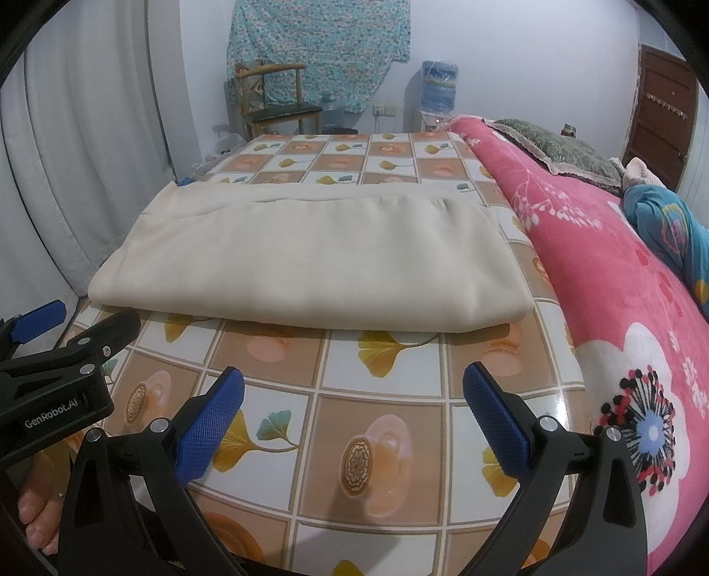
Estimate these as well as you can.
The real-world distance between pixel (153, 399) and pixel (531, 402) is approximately 31.3cm.
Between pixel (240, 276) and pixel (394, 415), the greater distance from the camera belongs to pixel (240, 276).
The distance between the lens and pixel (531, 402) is 16.5cm.
